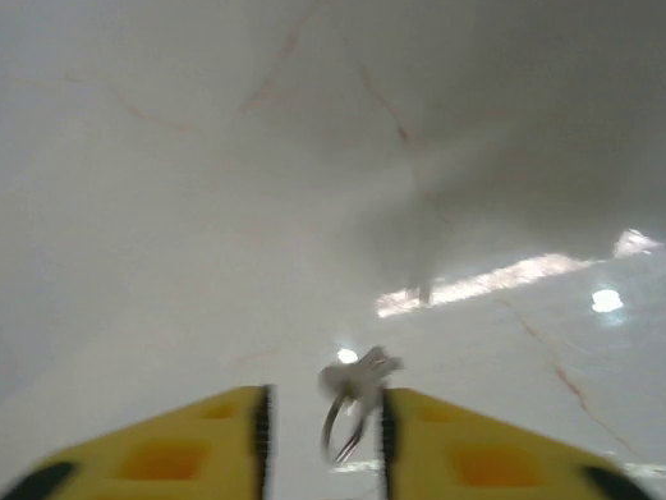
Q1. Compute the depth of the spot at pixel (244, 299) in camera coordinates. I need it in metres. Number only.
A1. 0.164

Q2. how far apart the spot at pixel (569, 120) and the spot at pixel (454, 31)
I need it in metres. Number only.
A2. 0.030

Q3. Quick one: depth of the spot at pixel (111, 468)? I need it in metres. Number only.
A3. 0.063

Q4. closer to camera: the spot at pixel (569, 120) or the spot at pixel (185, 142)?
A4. spot at pixel (569, 120)

